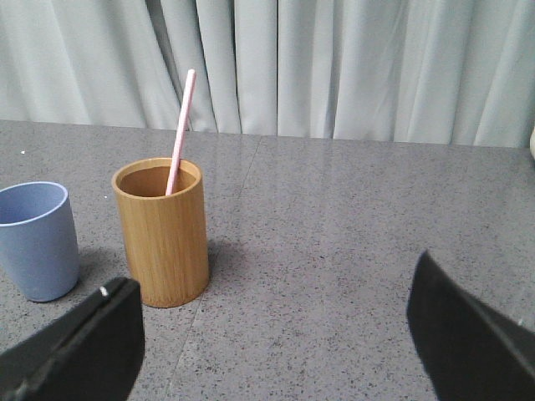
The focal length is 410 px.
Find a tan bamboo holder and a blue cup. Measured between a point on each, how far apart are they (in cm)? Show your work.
Tan bamboo holder: pixel (164, 227), depth ≈ 36.9 cm
Blue cup: pixel (39, 261), depth ≈ 39.0 cm
Gap in the image plane ≈ 12.6 cm
Depth gap = 39.0 - 36.9 = 2.1 cm
Straight-line distance = √(gap in the image plane² + depth gap²) = √(12.6² + 2.1²) = 12.8 cm
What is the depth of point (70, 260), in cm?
42.1
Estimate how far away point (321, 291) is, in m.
0.437
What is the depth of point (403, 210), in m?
0.575
